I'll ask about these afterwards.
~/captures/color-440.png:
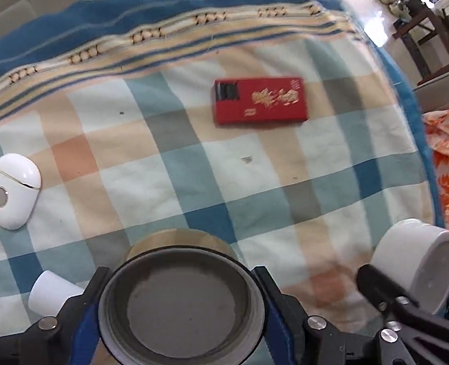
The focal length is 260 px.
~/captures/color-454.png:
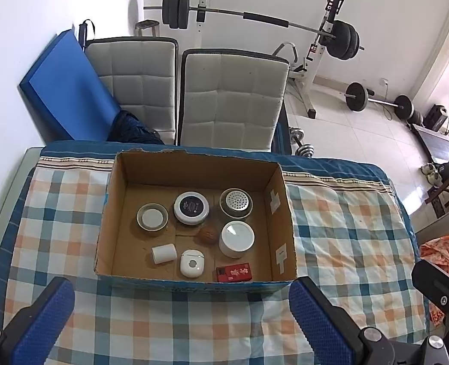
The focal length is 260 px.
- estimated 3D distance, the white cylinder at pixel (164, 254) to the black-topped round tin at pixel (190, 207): 4.7 inches
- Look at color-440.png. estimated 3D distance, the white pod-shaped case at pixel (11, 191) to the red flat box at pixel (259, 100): 7.9 inches
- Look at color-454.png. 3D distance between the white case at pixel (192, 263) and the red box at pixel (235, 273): 3.4 inches
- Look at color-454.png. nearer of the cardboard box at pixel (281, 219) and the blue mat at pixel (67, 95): the cardboard box
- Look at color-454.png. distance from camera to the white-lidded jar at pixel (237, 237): 20.2 inches
